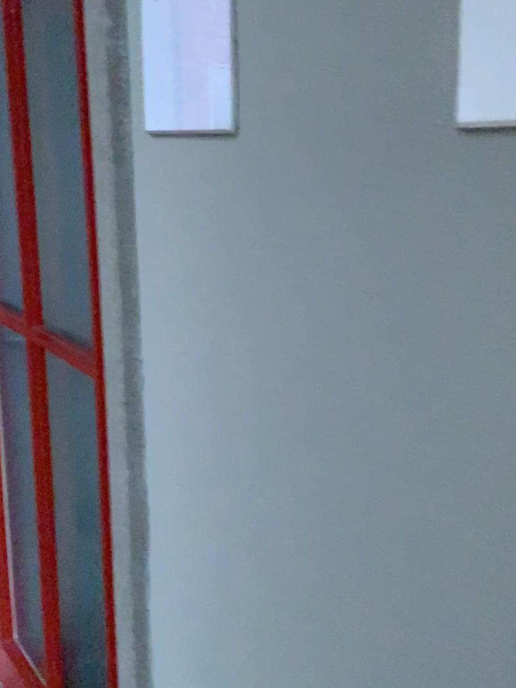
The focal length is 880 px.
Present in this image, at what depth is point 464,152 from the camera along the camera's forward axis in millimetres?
634

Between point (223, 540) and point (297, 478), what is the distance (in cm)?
21

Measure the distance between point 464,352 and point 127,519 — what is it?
718 millimetres

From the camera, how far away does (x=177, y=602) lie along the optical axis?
1176 mm

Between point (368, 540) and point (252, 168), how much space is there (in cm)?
38

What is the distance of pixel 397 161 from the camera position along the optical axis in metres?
0.70

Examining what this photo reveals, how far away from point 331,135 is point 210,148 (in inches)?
9.1

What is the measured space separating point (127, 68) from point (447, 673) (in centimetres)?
78

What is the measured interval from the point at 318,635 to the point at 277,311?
0.33 meters

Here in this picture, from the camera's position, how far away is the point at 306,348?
33.4 inches

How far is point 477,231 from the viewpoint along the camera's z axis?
2.07 feet

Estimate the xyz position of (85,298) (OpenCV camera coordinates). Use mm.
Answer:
(-372, -99, 1928)

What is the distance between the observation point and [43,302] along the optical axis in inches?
80.5

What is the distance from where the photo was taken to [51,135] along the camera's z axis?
7.58 feet

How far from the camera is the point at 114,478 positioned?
1.24 m

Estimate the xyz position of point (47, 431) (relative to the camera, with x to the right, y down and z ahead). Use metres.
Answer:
(-0.46, 0.19, 1.97)

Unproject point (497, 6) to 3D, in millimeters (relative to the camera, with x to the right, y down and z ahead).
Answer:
(162, -228, 584)

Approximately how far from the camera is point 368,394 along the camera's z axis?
30.3 inches
